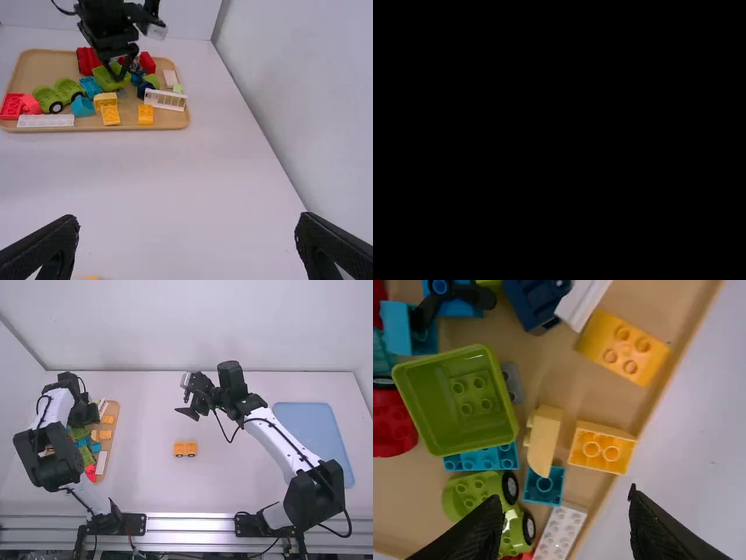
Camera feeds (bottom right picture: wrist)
Input: Looking at the green tub seen at (457,402), how wide is it in inches?
Output: The green tub seen at (457,402) is approximately 2.5 inches in width.
Input: Depth of the green tub seen at (457,402) from the viewer in inches?
Output: The camera depth at the green tub seen at (457,402) is 6.5 inches.
